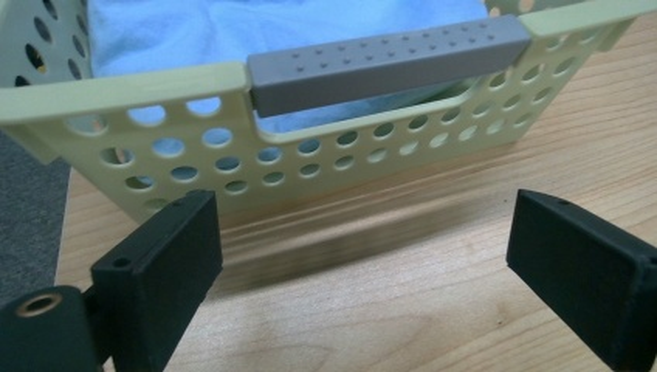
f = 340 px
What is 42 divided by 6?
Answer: 42 divided by 6 is 7.
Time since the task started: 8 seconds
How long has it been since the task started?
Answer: 8 seconds
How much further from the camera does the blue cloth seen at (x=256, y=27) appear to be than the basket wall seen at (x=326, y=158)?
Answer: About 2.6 centimetres
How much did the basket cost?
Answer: Can't tell from the photo.
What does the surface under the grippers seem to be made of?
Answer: It seems to be made of light wood or a wood-look laminate.
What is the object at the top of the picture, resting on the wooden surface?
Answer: A basket with holes
